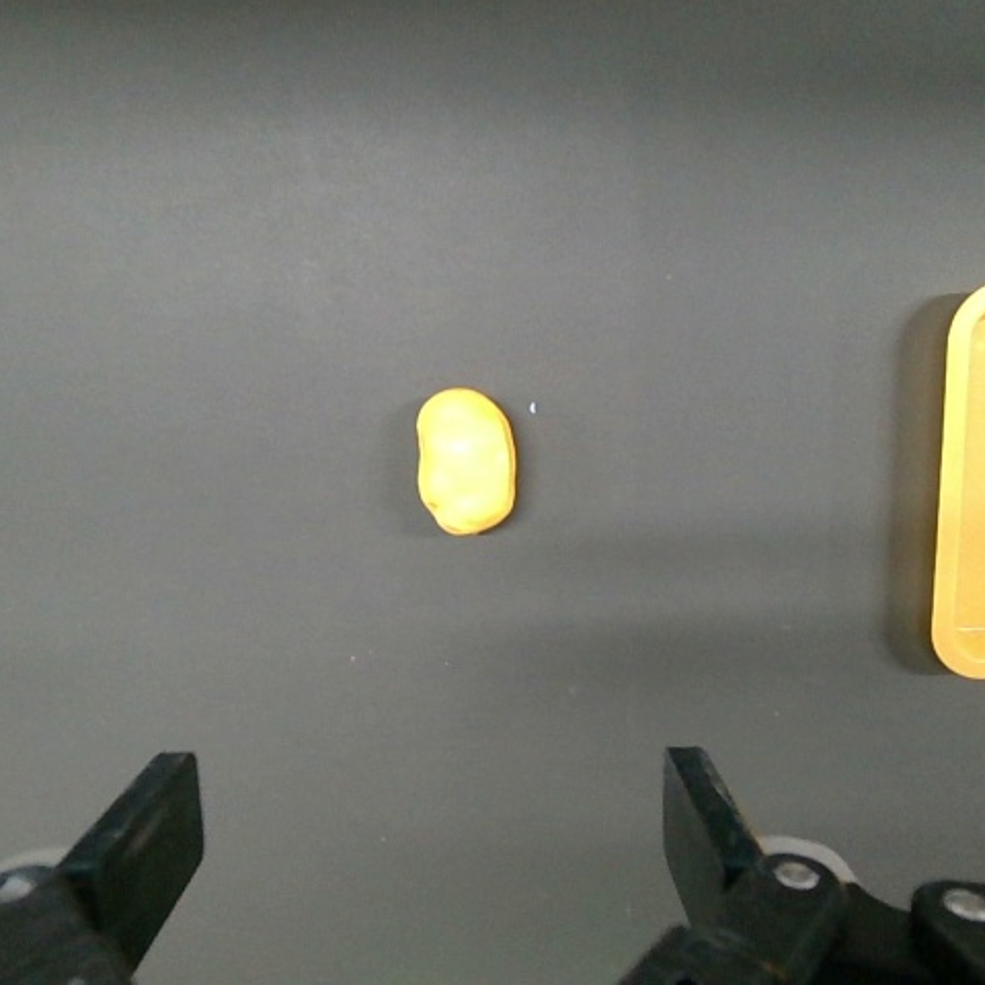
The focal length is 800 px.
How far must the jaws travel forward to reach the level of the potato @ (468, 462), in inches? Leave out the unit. 13.3
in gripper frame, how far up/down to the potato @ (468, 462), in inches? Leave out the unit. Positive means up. 2.2
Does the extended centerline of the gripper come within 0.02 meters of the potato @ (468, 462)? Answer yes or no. No
